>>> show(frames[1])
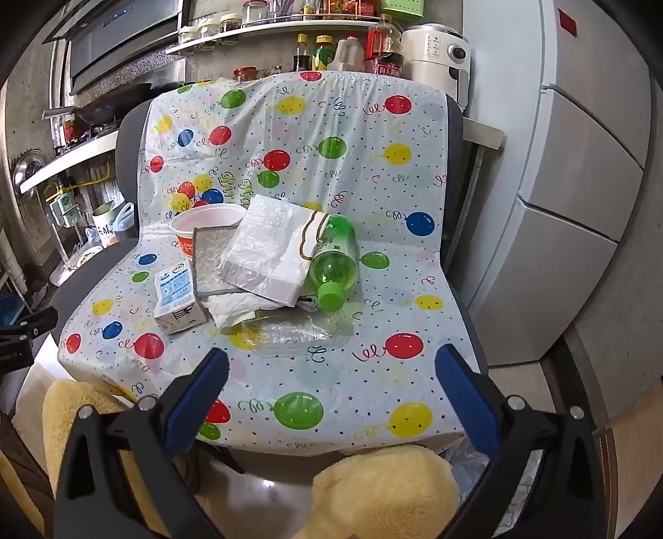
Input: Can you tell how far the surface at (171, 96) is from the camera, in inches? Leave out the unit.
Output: 15
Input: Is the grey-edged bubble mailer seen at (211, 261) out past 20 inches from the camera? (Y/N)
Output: N
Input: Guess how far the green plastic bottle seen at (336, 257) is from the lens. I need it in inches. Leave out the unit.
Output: 13
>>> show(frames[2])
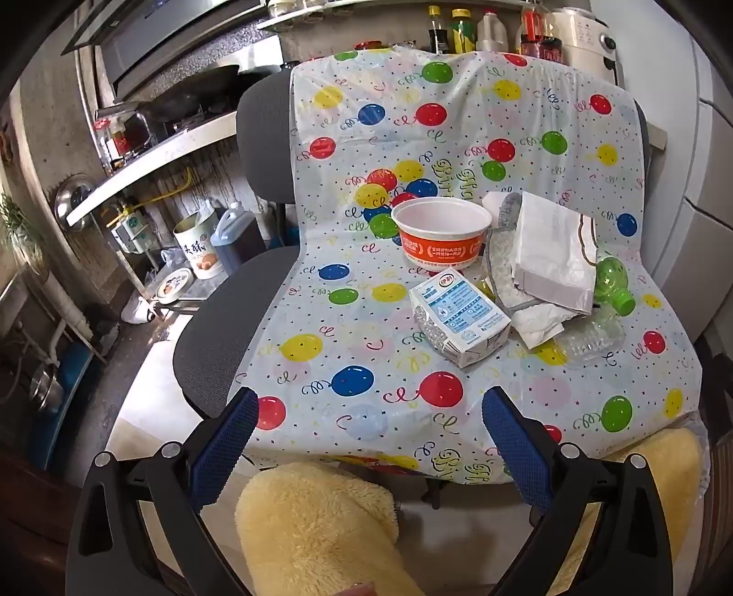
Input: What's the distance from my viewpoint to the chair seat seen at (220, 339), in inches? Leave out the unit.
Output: 15
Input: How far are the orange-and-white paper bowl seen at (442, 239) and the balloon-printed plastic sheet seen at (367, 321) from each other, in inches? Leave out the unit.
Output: 6
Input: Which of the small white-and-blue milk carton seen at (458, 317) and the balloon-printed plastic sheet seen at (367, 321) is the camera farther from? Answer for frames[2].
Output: balloon-printed plastic sheet
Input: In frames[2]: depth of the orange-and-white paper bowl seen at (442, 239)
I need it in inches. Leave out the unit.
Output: 13
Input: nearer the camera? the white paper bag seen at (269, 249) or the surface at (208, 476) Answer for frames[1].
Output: white paper bag seen at (269, 249)
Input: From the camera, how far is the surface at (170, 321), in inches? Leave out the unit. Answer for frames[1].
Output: 11
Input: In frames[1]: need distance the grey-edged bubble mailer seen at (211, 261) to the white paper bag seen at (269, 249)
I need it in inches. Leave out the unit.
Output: 3
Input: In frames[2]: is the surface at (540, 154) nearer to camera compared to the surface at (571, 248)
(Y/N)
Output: N
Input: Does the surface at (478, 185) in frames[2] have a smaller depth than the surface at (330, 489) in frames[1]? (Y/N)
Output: N
